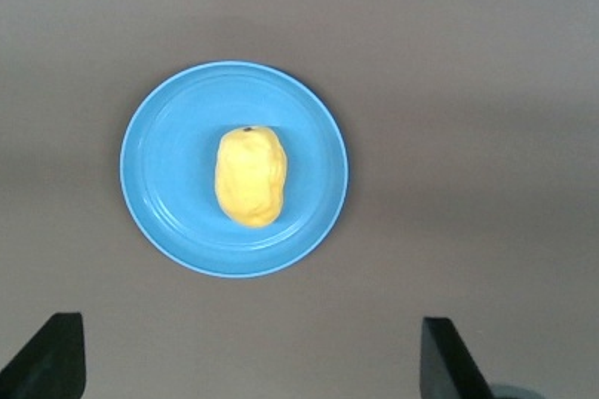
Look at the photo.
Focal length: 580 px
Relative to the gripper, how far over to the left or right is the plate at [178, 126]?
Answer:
Looks like 8.9cm left.
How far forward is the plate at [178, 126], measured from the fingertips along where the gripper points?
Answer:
Roughly 34.9cm.
